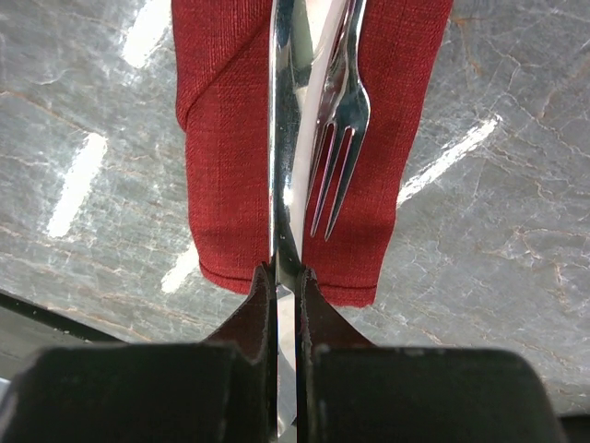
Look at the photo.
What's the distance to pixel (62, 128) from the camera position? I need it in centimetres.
~16.4 cm.
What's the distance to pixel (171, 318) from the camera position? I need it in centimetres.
~25.4 cm.
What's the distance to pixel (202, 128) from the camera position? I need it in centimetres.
~13.3 cm.
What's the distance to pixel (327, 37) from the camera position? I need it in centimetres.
~10.3 cm.
